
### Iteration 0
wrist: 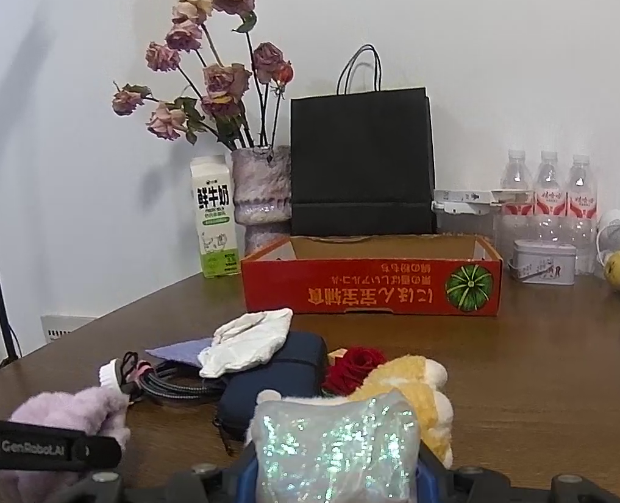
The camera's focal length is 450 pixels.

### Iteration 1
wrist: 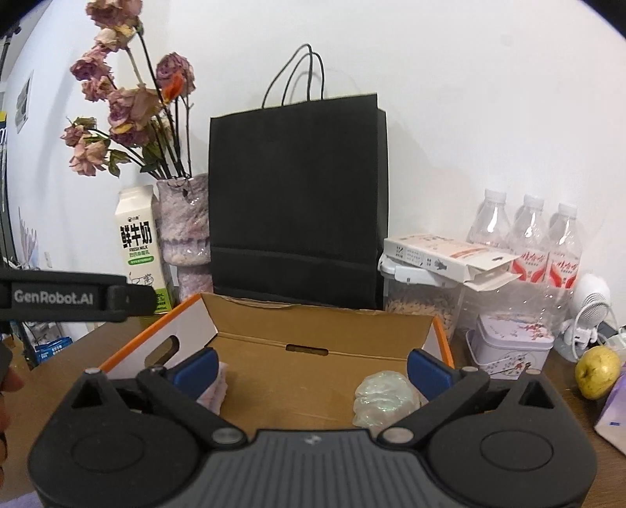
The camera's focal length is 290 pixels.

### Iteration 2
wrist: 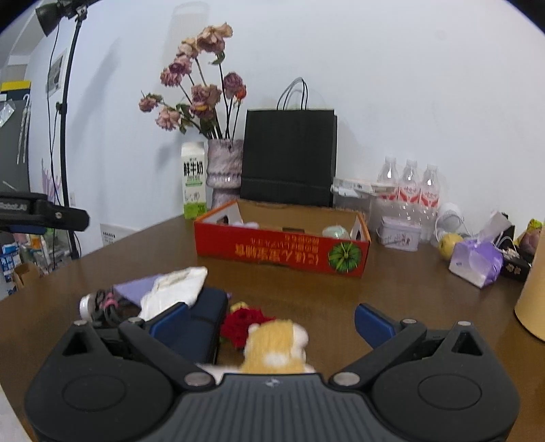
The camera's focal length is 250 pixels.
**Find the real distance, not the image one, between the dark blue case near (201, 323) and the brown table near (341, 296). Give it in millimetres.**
Approximately 219 millimetres

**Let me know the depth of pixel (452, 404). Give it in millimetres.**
Approximately 38 millimetres

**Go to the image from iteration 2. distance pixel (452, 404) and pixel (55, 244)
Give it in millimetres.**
Approximately 2148 millimetres

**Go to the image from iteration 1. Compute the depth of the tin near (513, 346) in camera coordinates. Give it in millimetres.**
Approximately 282 millimetres

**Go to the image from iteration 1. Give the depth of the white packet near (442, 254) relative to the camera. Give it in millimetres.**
Approximately 297 millimetres

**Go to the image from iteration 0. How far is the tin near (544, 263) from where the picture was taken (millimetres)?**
Approximately 665 millimetres

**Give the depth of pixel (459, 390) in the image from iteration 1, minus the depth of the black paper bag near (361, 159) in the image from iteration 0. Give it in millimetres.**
-703 millimetres

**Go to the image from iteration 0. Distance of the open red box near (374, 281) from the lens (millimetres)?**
Approximately 542 millimetres

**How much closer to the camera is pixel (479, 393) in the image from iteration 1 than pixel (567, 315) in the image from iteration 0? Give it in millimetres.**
433 millimetres

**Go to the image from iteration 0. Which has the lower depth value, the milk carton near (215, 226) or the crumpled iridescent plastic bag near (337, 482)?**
The crumpled iridescent plastic bag

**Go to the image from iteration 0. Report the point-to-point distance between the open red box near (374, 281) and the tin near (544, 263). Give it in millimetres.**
Approximately 325 millimetres

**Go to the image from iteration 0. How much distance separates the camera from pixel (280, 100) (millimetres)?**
Approximately 918 millimetres

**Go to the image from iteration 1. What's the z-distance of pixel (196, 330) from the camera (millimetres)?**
Approximately 376 millimetres

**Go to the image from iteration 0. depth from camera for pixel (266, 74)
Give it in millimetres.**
Approximately 737 millimetres

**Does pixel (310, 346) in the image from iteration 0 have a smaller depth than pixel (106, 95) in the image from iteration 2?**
Yes

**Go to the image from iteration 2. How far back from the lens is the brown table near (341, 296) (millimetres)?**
Approximately 377 millimetres

